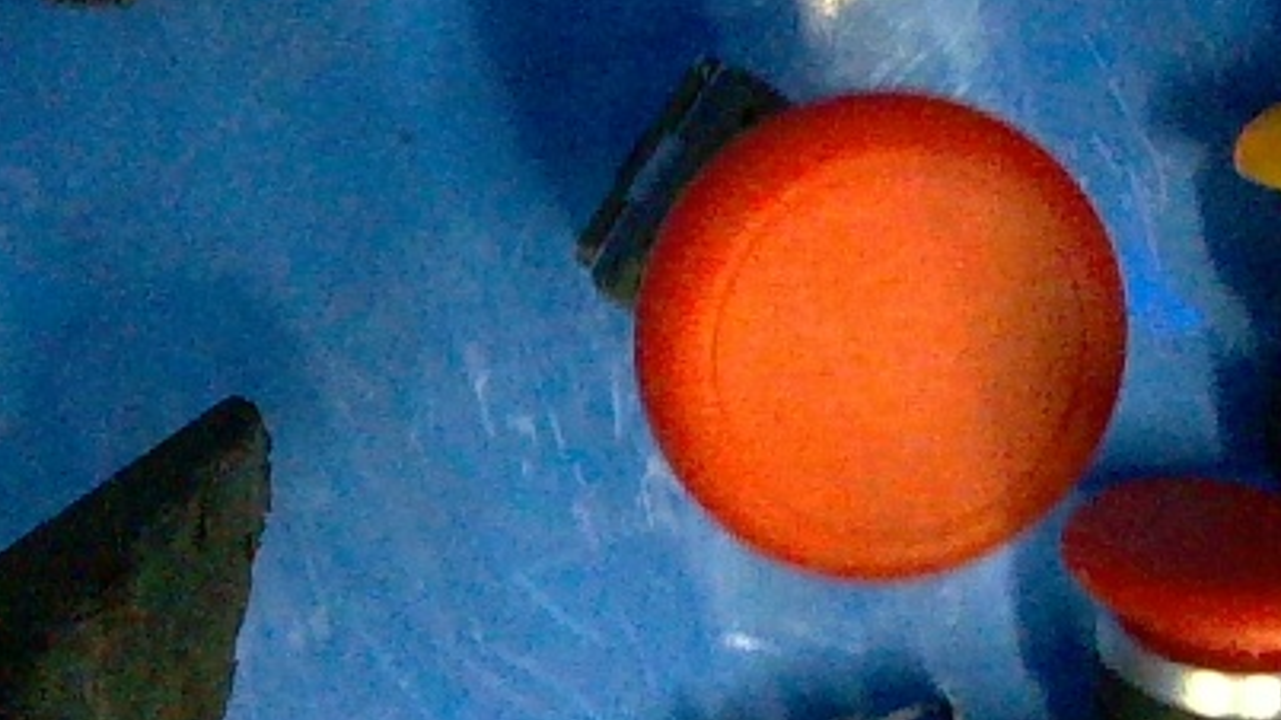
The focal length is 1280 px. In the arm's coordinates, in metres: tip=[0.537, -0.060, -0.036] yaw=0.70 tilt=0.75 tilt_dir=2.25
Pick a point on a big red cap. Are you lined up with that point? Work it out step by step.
Big red cap: pixel (881, 332)
Where the gripper would land if lowered vertically: (783, 459)
Gap right in the image ≈ 0.005 m
Gap up in the image ≈ 0.009 m
Image right, in the arm's axes = (cos(yaw), sin(yaw)) = (cos(0.70), sin(0.70)) = (0.765, 0.644)
Image up, in the arm's axes = (-sin(yaw), cos(yaw)) = (-0.644, 0.765)
Move = gap right × image right + gap up × image up = 0.005 × (0.765, 0.644) + 0.009 × (-0.644, 0.765) = (-0.002, 0.010) m
Goal = tip + move = (0.537, -0.060) + (-0.002, 0.010) = (0.535, -0.050) m
Distance to move = √((-0.002)² + 0.010²) = 0.010 m
Lined up (within 0.02 m)? 0.010 < 0.02, so yes
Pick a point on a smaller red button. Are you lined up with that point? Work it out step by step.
Smaller red button: pixel (1196, 568)
Where the gripper would land if lowered vertically: (783, 459)
Gap right in the image ≈ 0.056 m
Gap up in the image ≈ -0.011 m
Image right, in the arm's axes = (cos(yaw), sin(yaw)) = (cos(0.70), sin(0.70)) = (0.765, 0.644)
Image up, in the arm's axes = (-sin(yaw), cos(yaw)) = (-0.644, 0.765)
Move = gap right × image right + gap up × image up = 0.056 × (0.765, 0.644) + (-0.011) × (-0.644, 0.765) = (0.050, 0.028) m
Goal = tip + move = (0.537, -0.060) + (0.050, 0.028) = (0.587, -0.032) m
Distance to move = √(0.050² + 0.028²) = 0.057 m
Lined up (within 0.02 m)? 0.057 ≥ 0.02, so no
